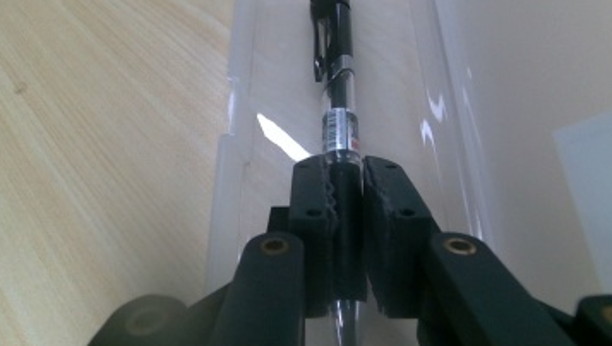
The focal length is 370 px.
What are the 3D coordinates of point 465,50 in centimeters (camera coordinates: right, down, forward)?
(6.1, -4.7, 14.1)

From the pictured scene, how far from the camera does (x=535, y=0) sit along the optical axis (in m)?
0.146

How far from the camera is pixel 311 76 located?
14.4 centimetres

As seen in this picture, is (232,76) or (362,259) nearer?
(362,259)

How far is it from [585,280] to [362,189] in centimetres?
7.1

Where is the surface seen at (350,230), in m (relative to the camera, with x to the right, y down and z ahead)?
(0.011, 0.014, 0.093)

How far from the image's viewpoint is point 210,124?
0.141 meters

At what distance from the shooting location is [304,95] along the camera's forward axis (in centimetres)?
14.1

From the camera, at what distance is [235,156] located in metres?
0.134

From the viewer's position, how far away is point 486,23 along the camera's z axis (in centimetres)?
14.5

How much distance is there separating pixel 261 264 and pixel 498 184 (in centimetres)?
8.9

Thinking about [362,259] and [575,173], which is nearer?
[362,259]

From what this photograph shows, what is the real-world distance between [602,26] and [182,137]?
0.540 feet

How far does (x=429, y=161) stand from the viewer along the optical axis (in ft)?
0.409

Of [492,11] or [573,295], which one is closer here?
[573,295]

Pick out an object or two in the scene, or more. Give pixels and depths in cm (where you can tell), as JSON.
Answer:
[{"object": "clear case", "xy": [453, 89]}, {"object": "pen", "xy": [338, 71], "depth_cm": 11.6}]

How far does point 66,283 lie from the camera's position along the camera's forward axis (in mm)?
123

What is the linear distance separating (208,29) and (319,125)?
71 millimetres
